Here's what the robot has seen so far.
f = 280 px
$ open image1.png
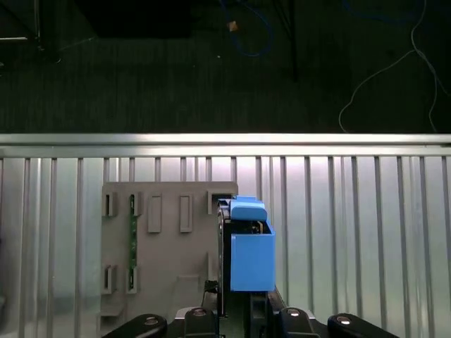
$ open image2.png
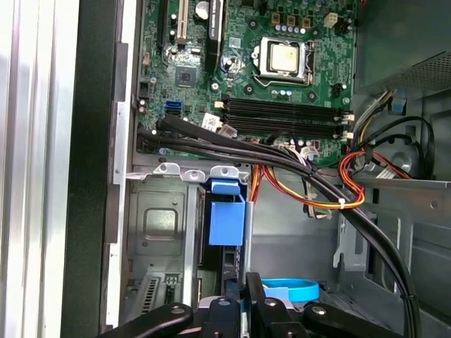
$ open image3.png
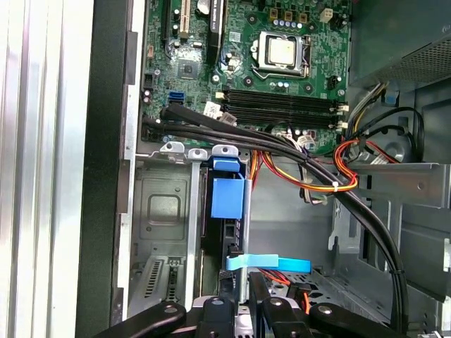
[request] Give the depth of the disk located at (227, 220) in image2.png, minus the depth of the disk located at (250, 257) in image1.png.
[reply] 5.0 cm.
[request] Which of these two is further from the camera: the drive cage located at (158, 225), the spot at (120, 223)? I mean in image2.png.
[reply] The drive cage located at (158, 225).
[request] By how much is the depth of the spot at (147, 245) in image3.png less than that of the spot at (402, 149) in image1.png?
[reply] 13.3 cm.
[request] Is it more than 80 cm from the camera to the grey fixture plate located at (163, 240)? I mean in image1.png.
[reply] No.
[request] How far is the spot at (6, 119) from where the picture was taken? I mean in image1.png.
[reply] 119.3 cm.
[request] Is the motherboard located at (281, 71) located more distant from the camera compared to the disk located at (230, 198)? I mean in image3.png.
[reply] Yes.
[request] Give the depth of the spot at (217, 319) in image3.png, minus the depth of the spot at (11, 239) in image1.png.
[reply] -31.8 cm.
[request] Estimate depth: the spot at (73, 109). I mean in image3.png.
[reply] 32.0 cm.
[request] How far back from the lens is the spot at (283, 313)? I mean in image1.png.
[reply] 10.9 cm.
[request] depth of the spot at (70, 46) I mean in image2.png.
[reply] 30.1 cm.
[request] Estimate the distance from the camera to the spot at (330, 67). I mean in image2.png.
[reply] 32.8 cm.
